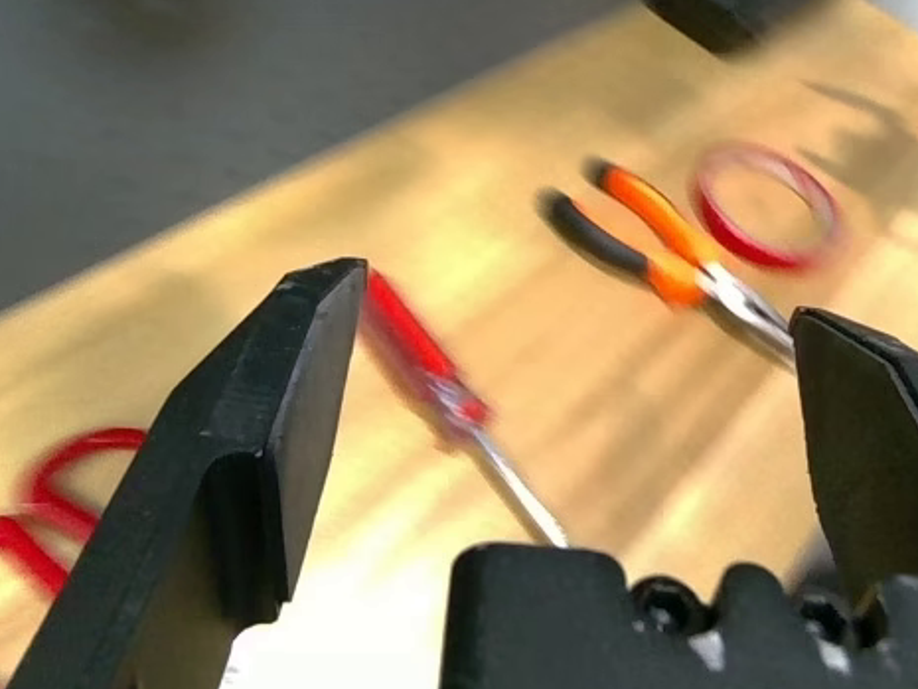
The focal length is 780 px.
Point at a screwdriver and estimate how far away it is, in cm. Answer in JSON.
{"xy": [407, 348], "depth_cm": 31.9}
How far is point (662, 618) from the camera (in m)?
0.061
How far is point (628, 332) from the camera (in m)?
0.368
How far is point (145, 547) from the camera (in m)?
0.070
